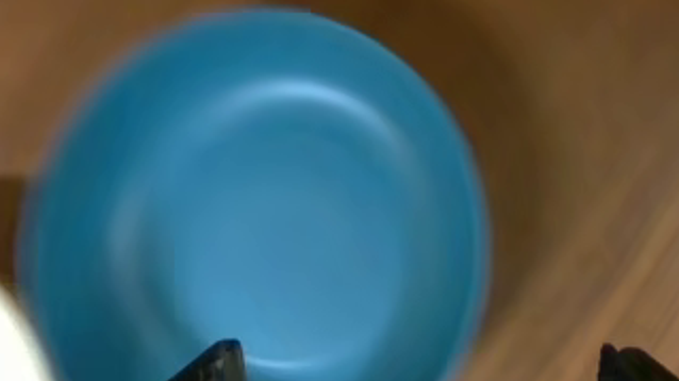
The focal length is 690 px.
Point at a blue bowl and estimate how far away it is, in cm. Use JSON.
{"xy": [256, 207], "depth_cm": 34.0}
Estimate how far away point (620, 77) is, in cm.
32.5
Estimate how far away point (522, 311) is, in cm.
31.3
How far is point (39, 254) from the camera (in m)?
0.30
